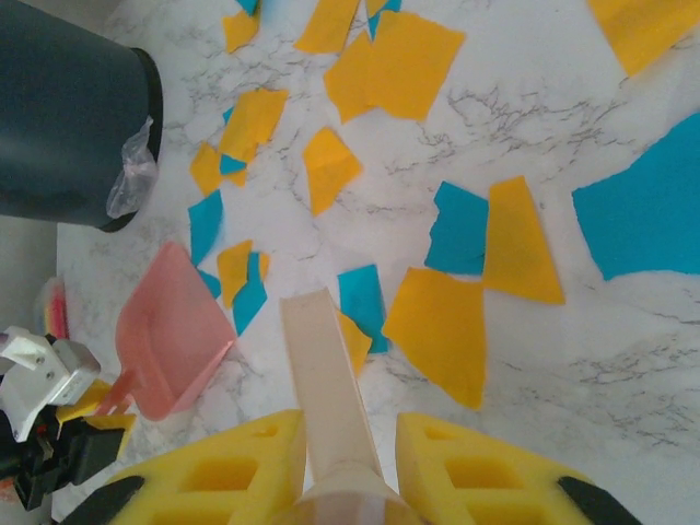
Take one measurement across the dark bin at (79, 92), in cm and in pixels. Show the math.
Actual size: about 20.8 cm
Opposite edges: (81, 28), (81, 223)
Apparent size = 223 - 28 = 195 px
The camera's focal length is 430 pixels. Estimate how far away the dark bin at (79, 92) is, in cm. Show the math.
Distance = focal length * actual size / apparent size = 430 * 20.8 / 195 = 45.9 cm
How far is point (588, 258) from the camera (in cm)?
20.0
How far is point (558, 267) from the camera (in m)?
0.208
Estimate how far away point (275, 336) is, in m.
0.338
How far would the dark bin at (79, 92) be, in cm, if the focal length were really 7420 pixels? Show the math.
Distance = focal length * actual size / apparent size = 7420 * 20.8 / 195 = 791.5 cm
